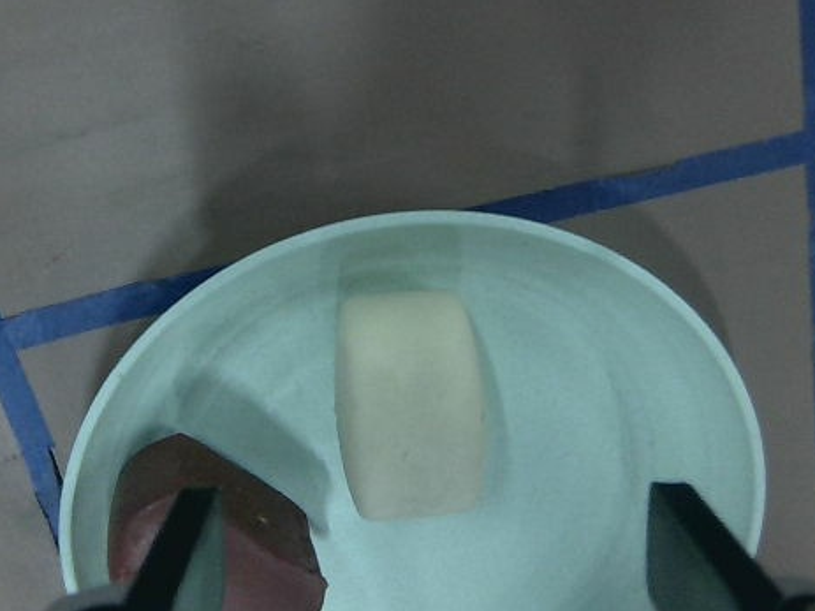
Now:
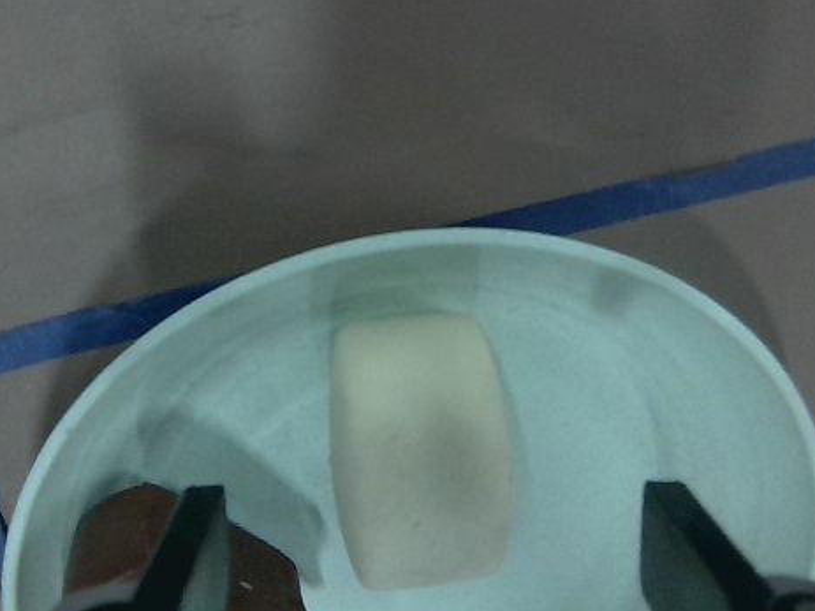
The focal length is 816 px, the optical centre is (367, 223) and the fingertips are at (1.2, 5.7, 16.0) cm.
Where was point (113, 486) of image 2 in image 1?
[153, 436]
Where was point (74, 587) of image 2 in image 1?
[118, 519]
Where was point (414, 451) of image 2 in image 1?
[405, 402]
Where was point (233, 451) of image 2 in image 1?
[253, 409]
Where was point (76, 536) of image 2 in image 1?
[121, 477]
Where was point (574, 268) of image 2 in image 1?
[542, 251]
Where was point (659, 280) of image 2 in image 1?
[616, 263]
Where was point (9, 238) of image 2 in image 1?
[75, 222]
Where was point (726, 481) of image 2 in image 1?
[679, 444]
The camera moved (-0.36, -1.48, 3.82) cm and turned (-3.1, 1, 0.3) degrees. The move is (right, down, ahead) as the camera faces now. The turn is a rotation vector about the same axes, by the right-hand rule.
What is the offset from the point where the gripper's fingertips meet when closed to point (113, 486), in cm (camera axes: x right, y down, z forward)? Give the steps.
Match in image 1: (153, 436)
Lens distortion: small
Corrected for the turn = (153, 436) rotated by (3.1, -1, -0.3) degrees = (141, 391)
Disparity in y = 391 − 486 = -95 px
Pixels from centre = 391 − 223 = 168 px
Depth = (focal length × move down − pixels from centre × move ahead) / disparity = (816 × (-1.48) − 168 × 3.82) / (-95) = (-1207.68 − 641.76) / (-95) = -1849.44 / (-95) = 19.5 cm
Right of the camera = (x − centre x) × depth / focal length = (113 − 367) × 19.5 / 816 = -6.1 cm
Down from the camera = (y − centre y) × depth / focal length = (486 − 223) × 19.5 / 816 = 6.3 cm
Offset = (right, down, depth) − fingertips = (-6.1, 6.3, 19.5) − (1.2, 5.7, 16.0) = (-7.3, 0.6, 3.5) cm
Between the fingers? no
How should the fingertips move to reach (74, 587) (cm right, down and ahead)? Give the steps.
Match in image 1: (118, 519)
Lens distortion: small
Corrected for the turn = (118, 519) rotated by (3.1, -1, -0.3) degrees = (108, 473)
Disparity in y = 473 − 587 = -114 px
Pixels from centre = 473 − 223 = 250 px
Depth = (focal length × move down − pixels from centre × move ahead) / disparity = (816 × (-1.48) − 250 × 3.82) / (-114) = (-1207.68 − 955) / (-114) = -2162.68 / (-114) = 19.0 cm
Right of the camera = (x − centre x) × depth / focal length = (74 − 367) × 19.0 / 816 = -6.8 cm
Down from the camera = (y − centre y) × depth / focal length = (587 − 223) × 19.0 / 816 = 8.5 cm
Offset = (right, down, depth) − fingertips = (-6.8, 8.5, 19.0) − (1.2, 5.7, 16.0) = (-8.0, 2.8, 3.0) cm
Between the fingers? no
